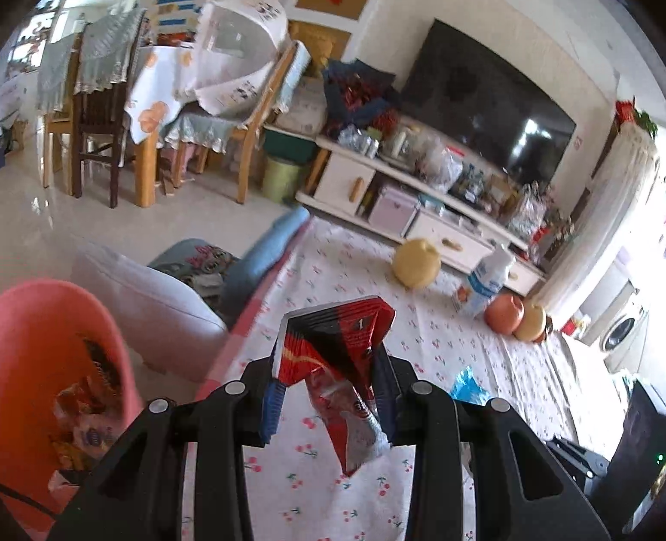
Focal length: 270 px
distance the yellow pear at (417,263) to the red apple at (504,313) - 198 millimeters
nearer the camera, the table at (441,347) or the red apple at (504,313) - the table
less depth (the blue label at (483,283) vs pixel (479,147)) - the blue label at (483,283)
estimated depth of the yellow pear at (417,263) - 390 millimeters
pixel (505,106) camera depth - 1136 millimeters
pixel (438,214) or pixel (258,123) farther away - pixel (438,214)
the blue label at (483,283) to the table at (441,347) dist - 139 millimeters
